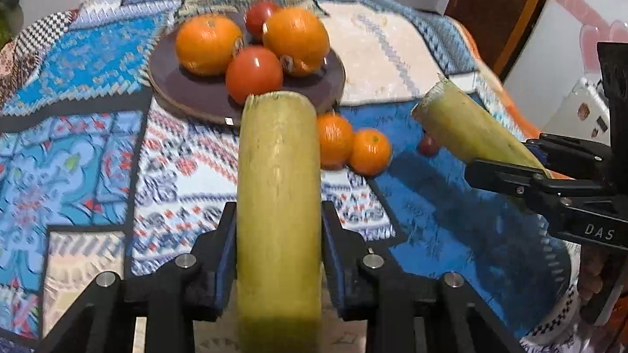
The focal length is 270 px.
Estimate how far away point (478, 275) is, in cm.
14.1
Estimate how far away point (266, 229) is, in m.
0.091
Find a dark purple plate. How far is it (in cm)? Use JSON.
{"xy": [204, 98], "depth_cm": 22.6}
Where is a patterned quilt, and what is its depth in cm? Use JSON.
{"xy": [81, 179], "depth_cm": 15.8}
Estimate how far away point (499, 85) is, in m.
0.306
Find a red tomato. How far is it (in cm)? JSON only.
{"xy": [254, 70], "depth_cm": 20.2}
